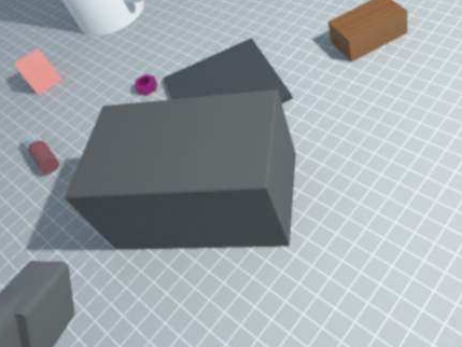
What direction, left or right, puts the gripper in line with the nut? left
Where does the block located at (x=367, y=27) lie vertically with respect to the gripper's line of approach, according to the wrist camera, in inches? 1.5 up
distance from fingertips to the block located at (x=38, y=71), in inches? 15.3
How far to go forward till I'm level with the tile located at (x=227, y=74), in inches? 11.6
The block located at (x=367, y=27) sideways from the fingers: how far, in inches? 2.5 to the right
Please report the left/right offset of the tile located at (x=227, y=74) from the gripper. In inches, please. 1.8 to the left
